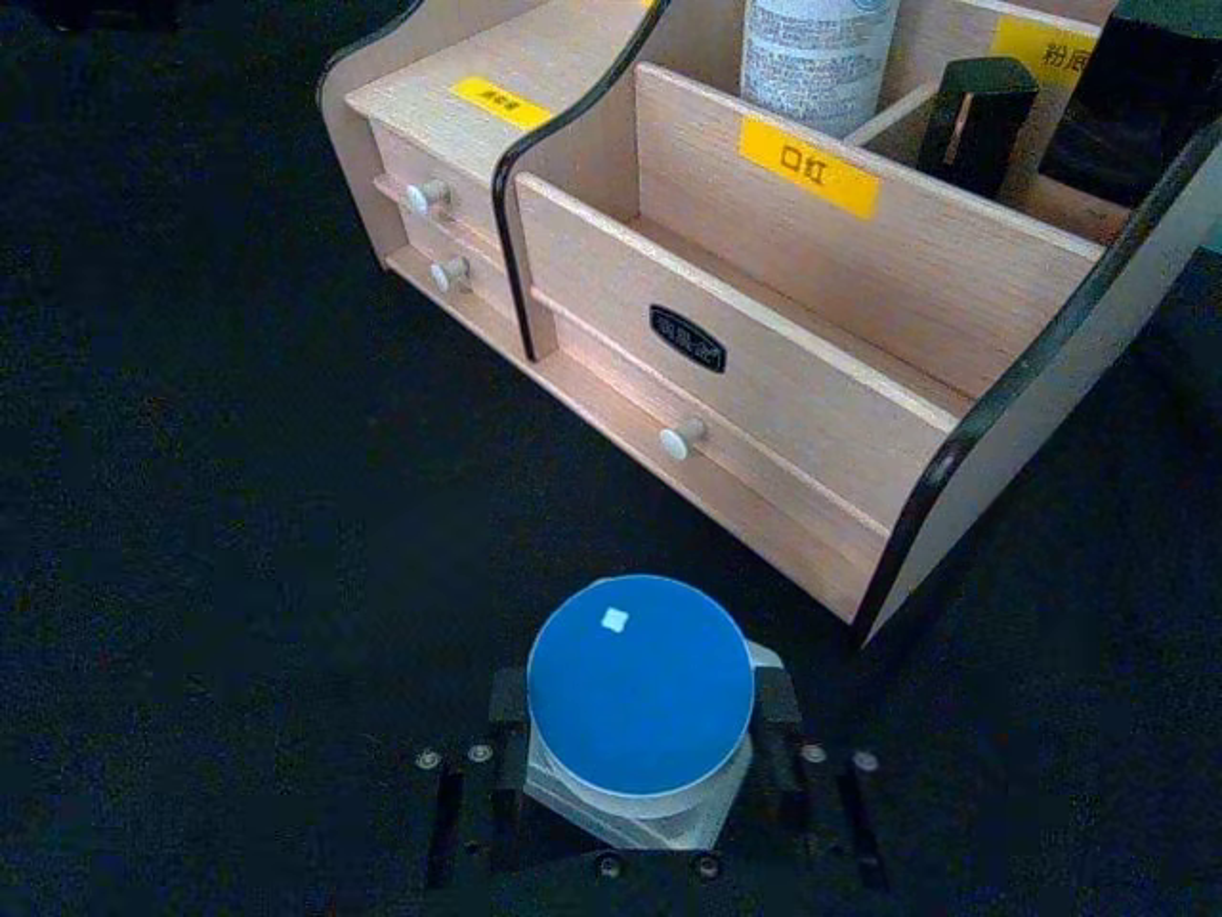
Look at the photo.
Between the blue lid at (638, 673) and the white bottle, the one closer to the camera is the blue lid.
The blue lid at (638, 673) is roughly 4.5 centimetres across.
